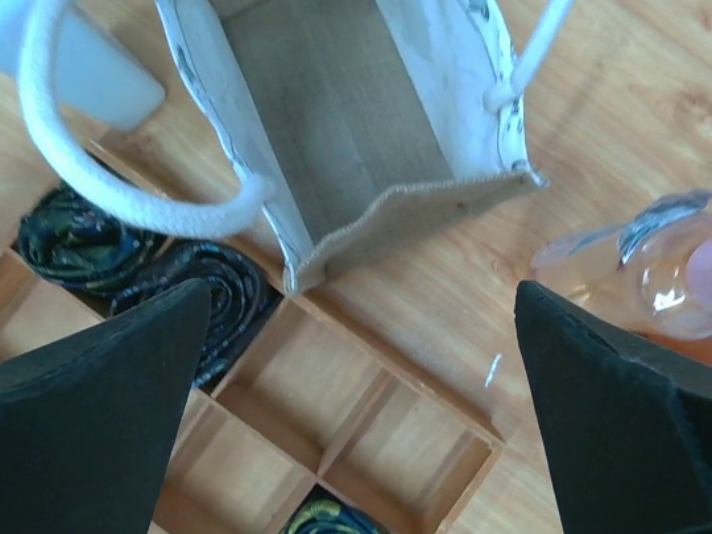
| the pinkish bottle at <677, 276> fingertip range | 14 cm |
